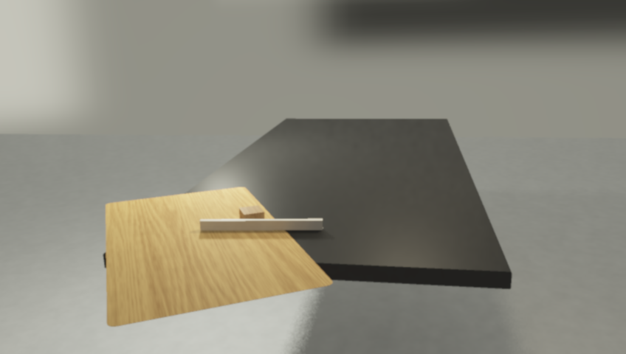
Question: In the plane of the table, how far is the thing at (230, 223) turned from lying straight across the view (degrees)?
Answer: 3

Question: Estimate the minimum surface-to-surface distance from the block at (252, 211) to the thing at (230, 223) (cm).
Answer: 1.6

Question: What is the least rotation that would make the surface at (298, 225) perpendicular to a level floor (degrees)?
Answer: 0

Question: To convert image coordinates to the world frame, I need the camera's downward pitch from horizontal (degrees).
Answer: 15

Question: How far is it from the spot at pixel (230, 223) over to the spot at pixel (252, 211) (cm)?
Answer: 5.7

